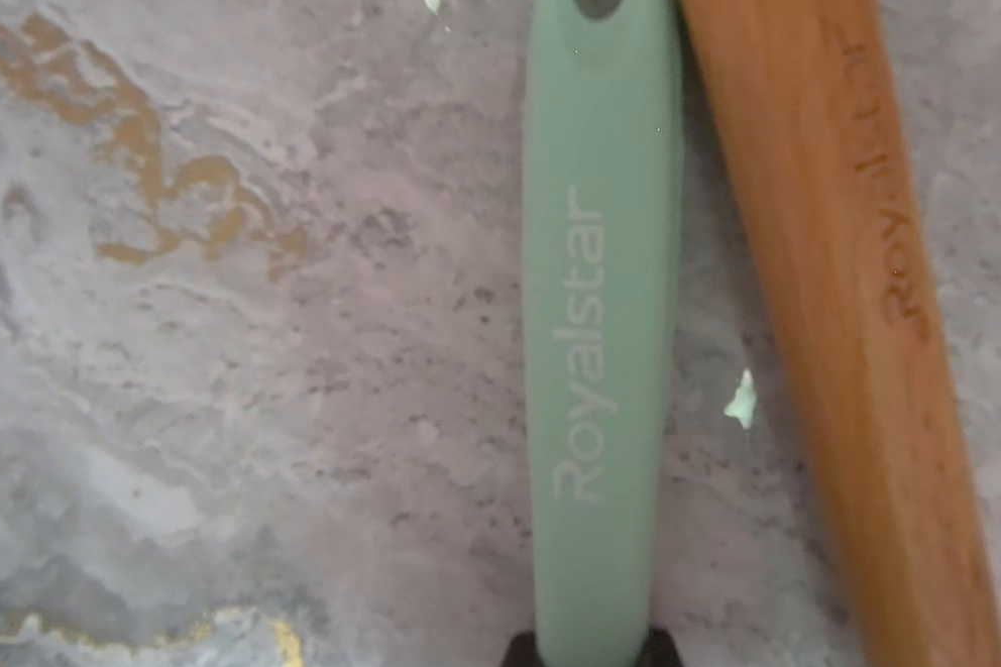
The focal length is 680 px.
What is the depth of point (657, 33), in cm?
7.6
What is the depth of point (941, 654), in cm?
8.1
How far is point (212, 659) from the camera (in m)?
0.097
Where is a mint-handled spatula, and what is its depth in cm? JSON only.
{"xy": [604, 47], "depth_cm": 7.6}
